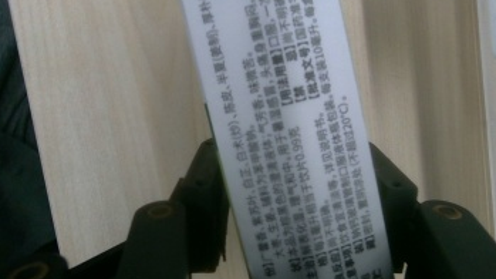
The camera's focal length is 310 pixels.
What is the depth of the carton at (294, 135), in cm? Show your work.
Physical span ≈ 4.0 cm
Edges: (217, 152), (364, 120)
Apparent span = √((364 − 217)² + (152 − 120)²) = 150 px
Depth = focal length × physical span ÷ apparent span = 310 × 4.0 ÷ 150 = 8.3 cm
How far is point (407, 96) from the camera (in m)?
0.156
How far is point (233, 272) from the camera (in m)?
0.160
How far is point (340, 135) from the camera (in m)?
0.081
